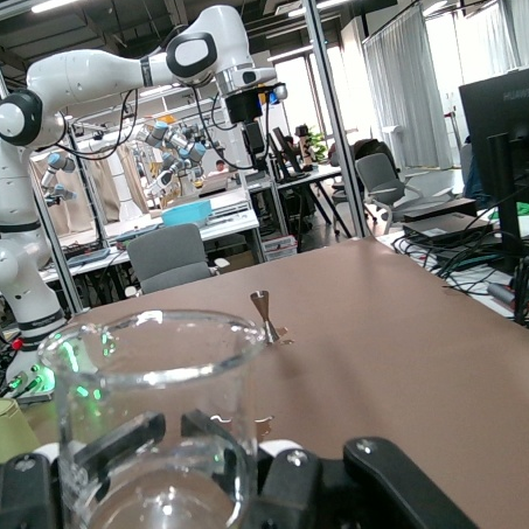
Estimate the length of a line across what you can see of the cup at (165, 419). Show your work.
Real span ≈ 4.4 cm
Edge pixels: (60, 419), (253, 419)
Span in the image = 253 - 60 = 193 px
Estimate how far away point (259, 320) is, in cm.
120.1
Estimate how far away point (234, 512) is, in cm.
8.8
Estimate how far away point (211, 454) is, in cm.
9.9
